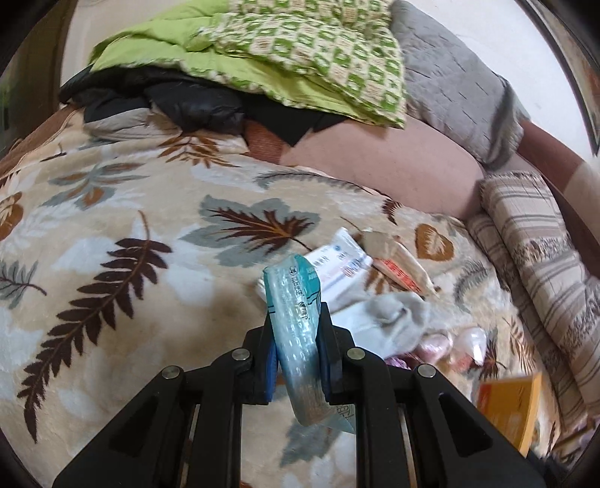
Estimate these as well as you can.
The depth offset of the pink bolster located at (394, 169) relative to the spot at pixel (207, 277) is 278 millimetres.
The depth offset of the spot at pixel (426, 175) relative to the white medicine box located at (343, 268) is 257 millimetres.
The depth offset of the green quilt located at (300, 56) relative to the spot at pixel (161, 311) is 148 millimetres.
The depth offset of the grey-white sock located at (390, 319) relative to the spot at pixel (344, 439) is 55 millimetres.
The camera sees the leaf-patterned blanket located at (113, 233) at a depth of 171 millimetres.
From the camera's viewpoint, the closer of the teal plastic packet located at (296, 323) and the tan snack wrapper located at (398, 267) is the teal plastic packet.
